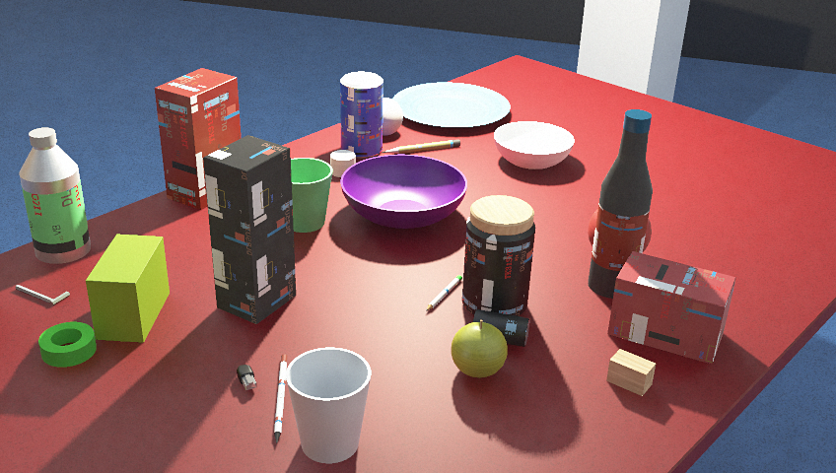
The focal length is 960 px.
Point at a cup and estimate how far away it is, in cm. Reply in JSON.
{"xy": [310, 193], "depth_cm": 125.5}
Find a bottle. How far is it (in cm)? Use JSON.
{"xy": [53, 201], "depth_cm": 116.4}
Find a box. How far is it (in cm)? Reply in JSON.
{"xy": [195, 129], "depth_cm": 128.1}
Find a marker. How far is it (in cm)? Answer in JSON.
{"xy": [424, 147], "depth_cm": 152.3}
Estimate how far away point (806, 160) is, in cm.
154.4
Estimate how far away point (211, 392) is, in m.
0.997
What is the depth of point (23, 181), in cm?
115.8
